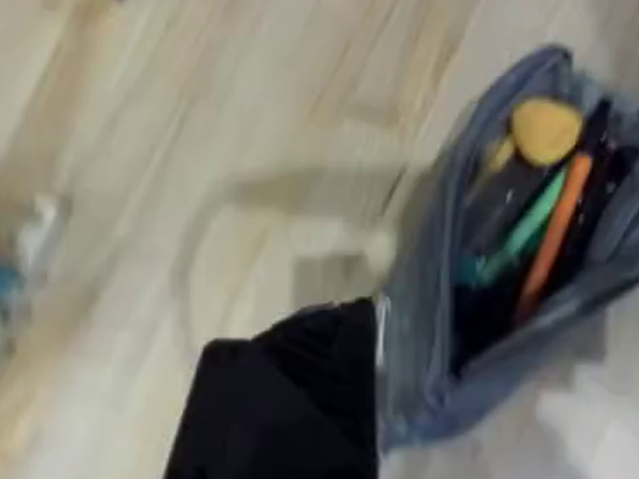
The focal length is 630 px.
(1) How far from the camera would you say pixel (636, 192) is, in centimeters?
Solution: 33.0
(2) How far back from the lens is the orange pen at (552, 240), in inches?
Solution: 13.1
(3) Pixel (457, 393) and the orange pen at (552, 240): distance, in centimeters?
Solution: 10.5
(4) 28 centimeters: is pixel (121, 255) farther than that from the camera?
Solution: yes
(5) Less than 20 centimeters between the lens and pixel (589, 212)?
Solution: no
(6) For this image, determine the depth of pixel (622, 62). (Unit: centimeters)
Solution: 37.4
